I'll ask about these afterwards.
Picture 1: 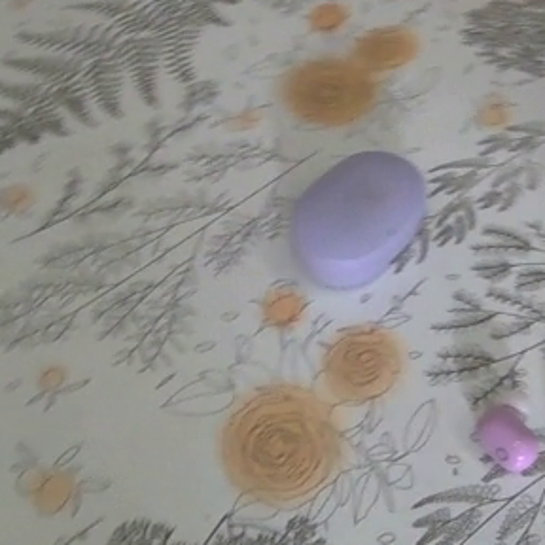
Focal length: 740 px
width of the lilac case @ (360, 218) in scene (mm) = 61
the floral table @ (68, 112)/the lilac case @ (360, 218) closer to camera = lilac case
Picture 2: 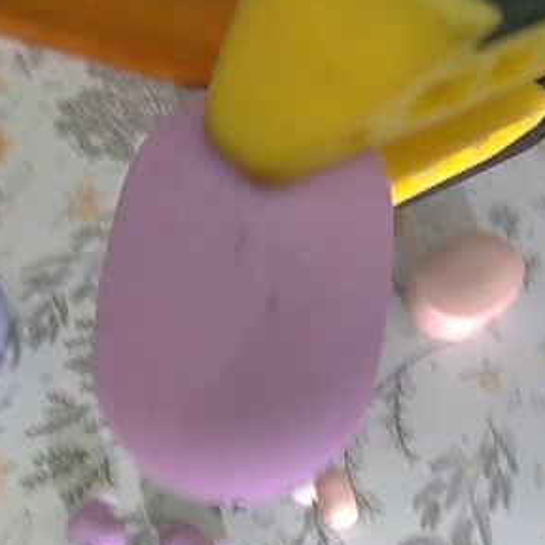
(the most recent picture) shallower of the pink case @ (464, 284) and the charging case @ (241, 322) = charging case
